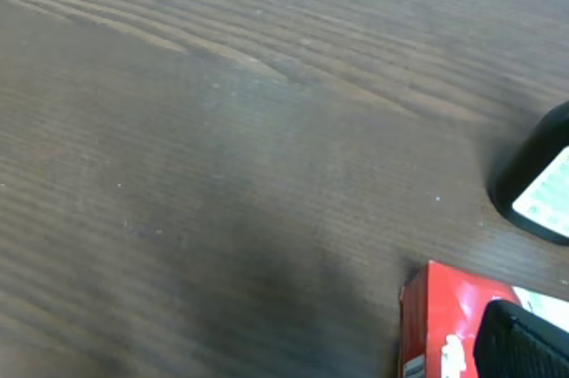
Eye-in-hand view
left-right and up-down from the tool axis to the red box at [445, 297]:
Right: 92mm, down: 72mm
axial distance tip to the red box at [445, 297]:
87mm
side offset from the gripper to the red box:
Right: 92mm
